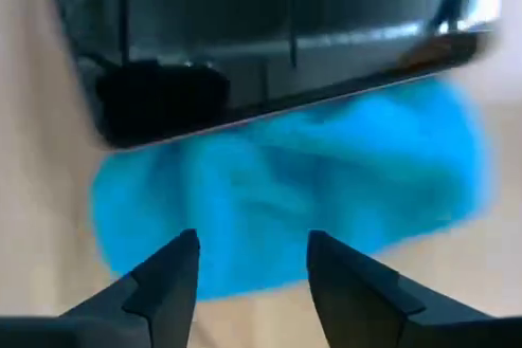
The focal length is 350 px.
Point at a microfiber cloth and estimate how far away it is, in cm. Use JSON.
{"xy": [359, 168], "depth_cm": 13.9}
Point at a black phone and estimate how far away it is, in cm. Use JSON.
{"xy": [194, 67], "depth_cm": 13.7}
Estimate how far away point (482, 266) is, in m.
0.145
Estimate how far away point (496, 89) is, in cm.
14.1
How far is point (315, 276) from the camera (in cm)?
9.9
